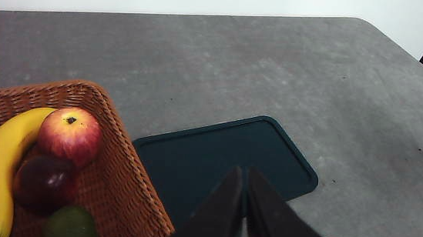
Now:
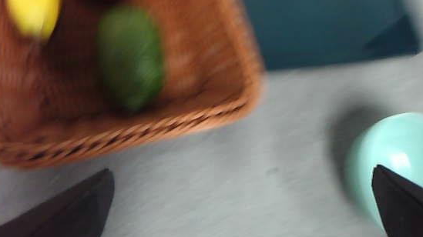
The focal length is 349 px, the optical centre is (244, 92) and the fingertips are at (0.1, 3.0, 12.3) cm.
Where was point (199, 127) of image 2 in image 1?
out of view
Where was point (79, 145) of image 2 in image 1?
out of view
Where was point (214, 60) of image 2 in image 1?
[140, 236]
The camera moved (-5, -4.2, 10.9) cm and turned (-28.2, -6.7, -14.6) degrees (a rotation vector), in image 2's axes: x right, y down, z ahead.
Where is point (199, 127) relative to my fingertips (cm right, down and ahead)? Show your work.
Match in image 1: out of view, so can't triangulate
Depth by eye ≈ 25.8 cm
Right of the camera = (x - centre x) · depth / focal length = (199 - 244) · 25.8 / 349 = -3.3 cm
Down from the camera = (y - centre y) · depth / focal length = (127 - 92) · 25.8 / 349 = 2.6 cm
From the fingertips = (right, down, depth) - fingertips = (-3.3, 2.6, 25.8) - (0.1, 3.0, 12.3) = (-3.4, -0.4, 13.5) cm
Would the fingertips close on that exact spot? no
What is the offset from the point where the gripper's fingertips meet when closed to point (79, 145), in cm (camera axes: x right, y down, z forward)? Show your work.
Match in image 1: out of view, so can't triangulate
Depth by eye ≈ 22.5 cm
Right of the camera = (x - centre x) · depth / focal length = (79 - 244) · 22.5 / 349 = -10.6 cm
Down from the camera = (y - centre y) · depth / focal length = (145 - 92) · 22.5 / 349 = 3.4 cm
From the fingertips = (right, down, depth) - fingertips = (-10.6, 3.4, 22.5) - (0.1, 3.0, 12.3) = (-10.7, 0.4, 10.2) cm
Would the fingertips close on that exact spot? no
